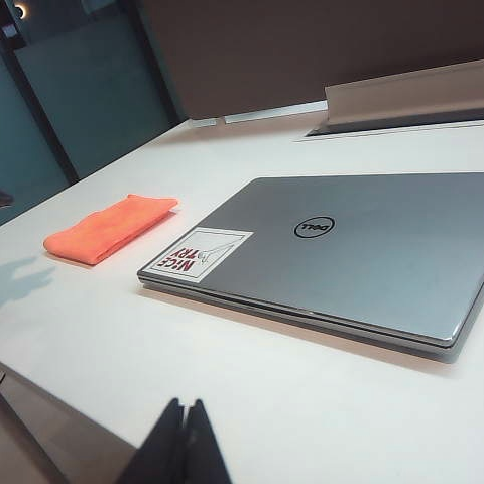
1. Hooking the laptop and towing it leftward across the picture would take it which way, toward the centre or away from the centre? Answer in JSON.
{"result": "toward the centre"}
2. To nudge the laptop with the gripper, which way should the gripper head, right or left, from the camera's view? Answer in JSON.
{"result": "right"}
